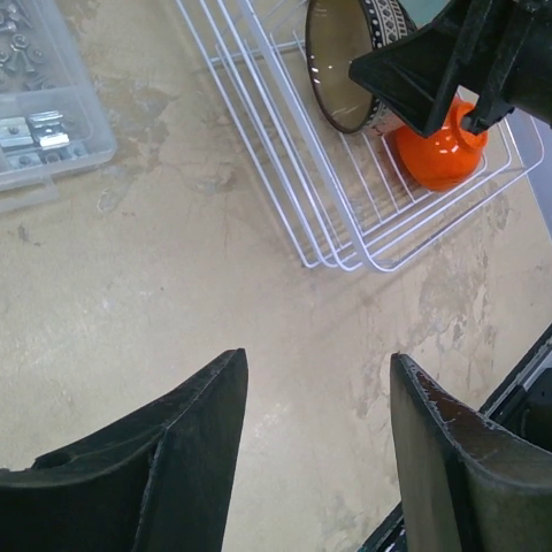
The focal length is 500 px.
Which lateral side of the rack at [365, 196], as seen in the photo, are the fingertips on?
a. left b. right

a

Would the gripper be moving toward the brown bowl at [351, 25] if it traveled left?
a. No b. Yes

a

Moving the gripper 200 mm ahead, are its fingertips left short of the rack at [365, 196]?
a. Yes b. No

a

Relative to where the rack at [365, 196] is in the frame, is the brown bowl at [351, 25] up or down?
a. up b. down

a

